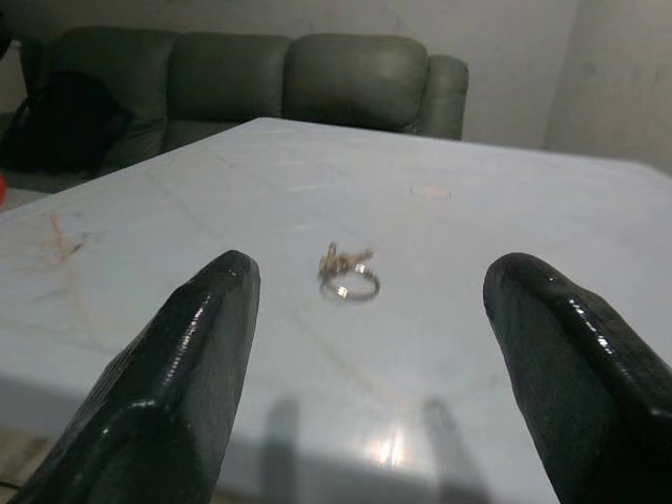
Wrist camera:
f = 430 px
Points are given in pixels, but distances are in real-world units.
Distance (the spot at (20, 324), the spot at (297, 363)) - 16.3 cm
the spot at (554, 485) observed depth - 7.4 cm
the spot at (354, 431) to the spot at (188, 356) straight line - 15.0 cm
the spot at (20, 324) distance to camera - 24.7 cm
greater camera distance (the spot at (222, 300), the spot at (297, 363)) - The spot at (297, 363)
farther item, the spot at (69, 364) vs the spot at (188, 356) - The spot at (69, 364)
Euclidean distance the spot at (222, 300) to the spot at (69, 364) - 19.3 cm
